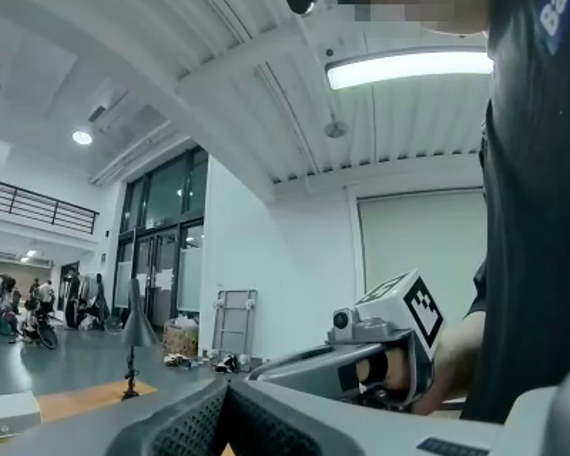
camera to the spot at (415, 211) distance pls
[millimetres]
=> I'd say 2807 mm.
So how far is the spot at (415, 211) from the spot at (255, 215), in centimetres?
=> It's about 218.1 cm.
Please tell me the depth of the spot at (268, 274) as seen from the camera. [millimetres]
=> Roughly 2920 mm from the viewpoint.
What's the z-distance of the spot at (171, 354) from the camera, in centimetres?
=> The depth is 249.1 cm.
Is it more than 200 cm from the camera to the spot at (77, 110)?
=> Yes
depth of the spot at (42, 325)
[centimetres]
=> That's 166.3 cm.
